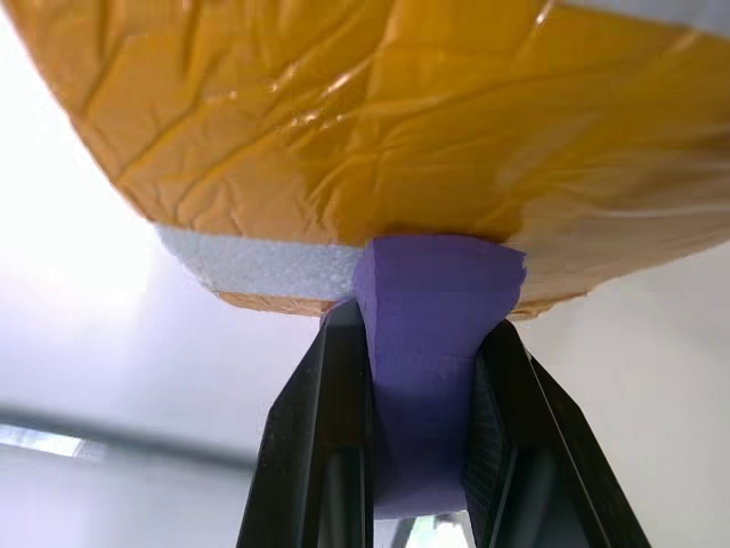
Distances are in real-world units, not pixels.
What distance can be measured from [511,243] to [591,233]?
1.2cm

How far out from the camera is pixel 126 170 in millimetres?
63

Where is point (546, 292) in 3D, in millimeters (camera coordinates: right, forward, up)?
(36, 89, -3)

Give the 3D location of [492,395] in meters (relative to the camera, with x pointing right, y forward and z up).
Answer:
(0.018, 0.065, -0.017)

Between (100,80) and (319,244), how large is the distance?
0.117ft

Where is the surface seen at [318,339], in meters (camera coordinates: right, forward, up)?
(-0.008, 0.076, -0.011)

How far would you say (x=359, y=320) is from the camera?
0.08 m

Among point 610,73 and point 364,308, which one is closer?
point 610,73

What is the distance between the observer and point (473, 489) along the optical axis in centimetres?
7.2

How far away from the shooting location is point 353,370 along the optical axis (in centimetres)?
6.8

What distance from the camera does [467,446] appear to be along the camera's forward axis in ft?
0.24

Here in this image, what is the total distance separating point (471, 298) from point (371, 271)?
1.5 cm

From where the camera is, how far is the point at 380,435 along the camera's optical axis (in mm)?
72

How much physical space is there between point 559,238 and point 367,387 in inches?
1.42

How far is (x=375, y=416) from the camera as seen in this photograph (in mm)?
71

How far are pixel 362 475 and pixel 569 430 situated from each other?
31 mm

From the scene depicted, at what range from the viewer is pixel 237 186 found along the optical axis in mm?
62

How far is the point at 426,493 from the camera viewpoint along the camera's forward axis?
7.6 cm

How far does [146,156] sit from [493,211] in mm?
48

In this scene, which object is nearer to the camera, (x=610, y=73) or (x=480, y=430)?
(x=610, y=73)
